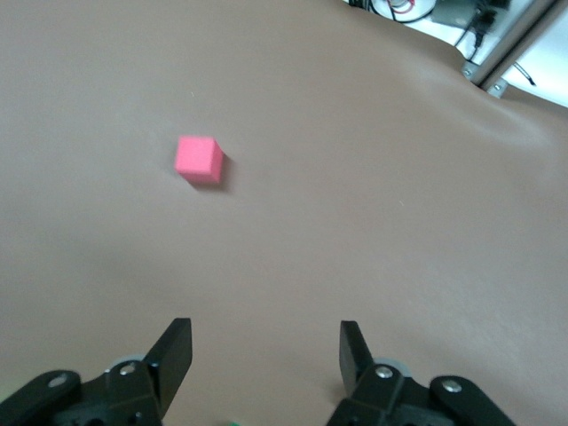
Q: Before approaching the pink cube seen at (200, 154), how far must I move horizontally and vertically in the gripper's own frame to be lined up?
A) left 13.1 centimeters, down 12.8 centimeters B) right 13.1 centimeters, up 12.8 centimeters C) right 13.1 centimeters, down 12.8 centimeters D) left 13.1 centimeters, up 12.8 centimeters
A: D
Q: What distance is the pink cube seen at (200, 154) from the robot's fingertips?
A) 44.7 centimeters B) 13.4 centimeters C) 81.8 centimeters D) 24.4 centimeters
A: A
